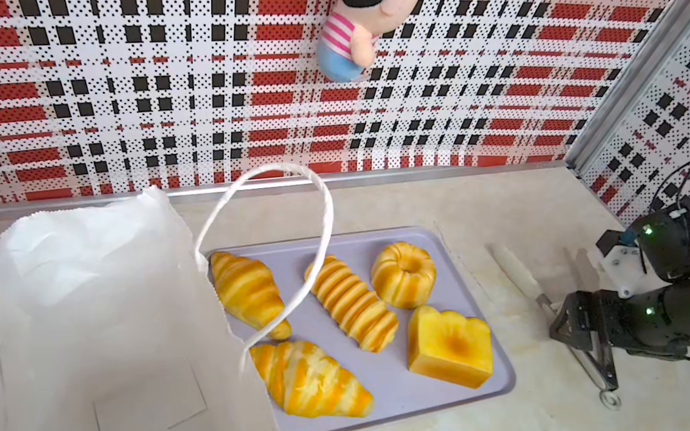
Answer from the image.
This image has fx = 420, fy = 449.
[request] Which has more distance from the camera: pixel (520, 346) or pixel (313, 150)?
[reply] Pixel (313, 150).
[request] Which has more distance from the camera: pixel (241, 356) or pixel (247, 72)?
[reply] Pixel (247, 72).
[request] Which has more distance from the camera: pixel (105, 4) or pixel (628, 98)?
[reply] Pixel (628, 98).
